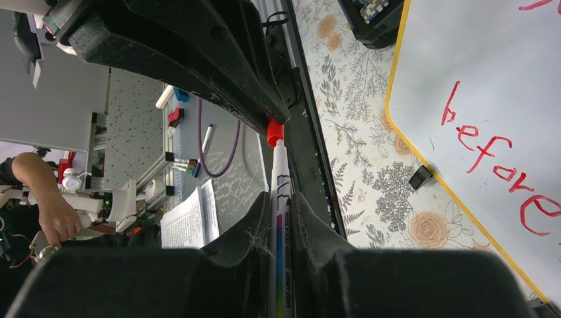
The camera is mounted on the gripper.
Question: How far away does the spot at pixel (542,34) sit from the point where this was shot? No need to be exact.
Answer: Around 154 millimetres.

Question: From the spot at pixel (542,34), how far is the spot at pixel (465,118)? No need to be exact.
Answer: Around 82 millimetres.

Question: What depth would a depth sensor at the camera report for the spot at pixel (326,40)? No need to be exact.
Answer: Around 478 millimetres.

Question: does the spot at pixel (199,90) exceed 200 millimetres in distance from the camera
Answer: Nope.

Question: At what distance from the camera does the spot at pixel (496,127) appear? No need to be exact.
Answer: Around 204 millimetres.

